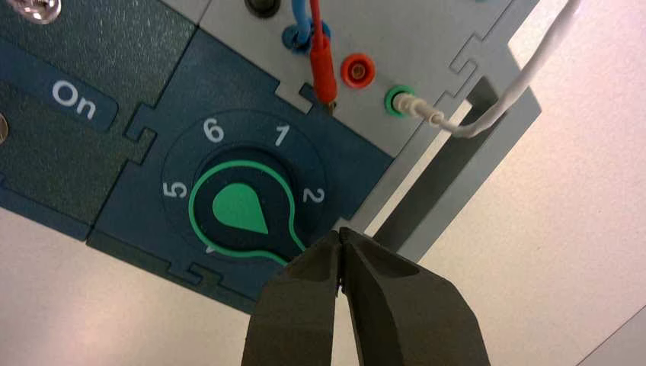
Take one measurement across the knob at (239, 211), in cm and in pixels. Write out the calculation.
Actual size ≈ 4.1 cm
Edge pixels: (191, 221), (294, 200)
Size in pixels = √((294 − 191)² + (221 − 200)²) = 105 px
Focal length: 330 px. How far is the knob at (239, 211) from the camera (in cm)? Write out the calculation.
Depth = focal length × actual size / size in pixels = 330 × 4.1 / 105 = 12.9 cm
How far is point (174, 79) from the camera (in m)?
0.13
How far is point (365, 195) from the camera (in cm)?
15.4
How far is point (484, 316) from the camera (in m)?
0.31
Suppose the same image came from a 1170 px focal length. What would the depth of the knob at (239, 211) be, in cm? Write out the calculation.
Depth = focal length × actual size / size in pixels = 1170 × 4.1 / 105 = 45.7 cm
